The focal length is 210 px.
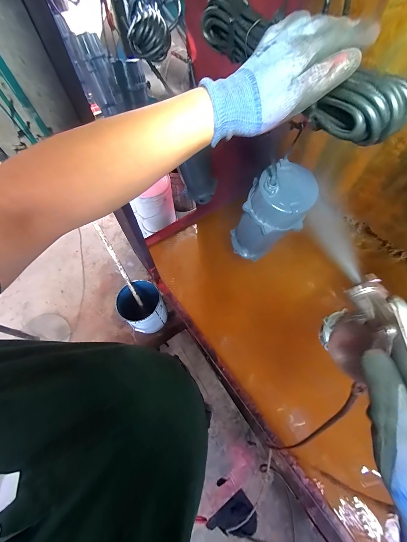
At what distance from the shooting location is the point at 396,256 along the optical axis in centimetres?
128.0

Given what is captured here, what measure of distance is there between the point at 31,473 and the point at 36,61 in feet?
2.104

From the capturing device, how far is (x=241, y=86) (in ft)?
0.741

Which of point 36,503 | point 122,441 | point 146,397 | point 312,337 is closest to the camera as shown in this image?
point 36,503

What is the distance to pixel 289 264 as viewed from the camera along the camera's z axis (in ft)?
4.052

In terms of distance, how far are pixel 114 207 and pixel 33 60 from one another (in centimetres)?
39.2

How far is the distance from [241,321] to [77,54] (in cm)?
150.5

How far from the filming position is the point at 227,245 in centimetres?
140.5

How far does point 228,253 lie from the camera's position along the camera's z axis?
1396mm

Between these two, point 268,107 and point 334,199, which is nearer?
point 268,107

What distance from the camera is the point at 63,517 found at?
16.6 cm

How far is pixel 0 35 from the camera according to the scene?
1.221ft

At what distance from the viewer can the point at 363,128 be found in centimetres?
22.9

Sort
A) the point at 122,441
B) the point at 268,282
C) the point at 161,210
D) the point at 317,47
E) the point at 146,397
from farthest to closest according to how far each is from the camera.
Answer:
the point at 161,210 > the point at 268,282 > the point at 146,397 > the point at 122,441 > the point at 317,47

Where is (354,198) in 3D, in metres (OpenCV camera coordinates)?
(0.828, -0.401, 1.179)

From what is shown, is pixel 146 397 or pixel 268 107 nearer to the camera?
pixel 268 107

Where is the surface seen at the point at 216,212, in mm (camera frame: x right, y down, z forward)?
(87, -389, 1427)

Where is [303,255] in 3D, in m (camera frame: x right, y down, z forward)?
(0.558, -0.086, 1.196)

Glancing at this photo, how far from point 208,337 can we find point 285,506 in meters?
0.982

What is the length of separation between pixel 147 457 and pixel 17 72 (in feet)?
2.237

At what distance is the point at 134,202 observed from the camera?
1381 mm

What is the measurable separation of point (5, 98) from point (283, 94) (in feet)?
1.763

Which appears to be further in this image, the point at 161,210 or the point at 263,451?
the point at 161,210
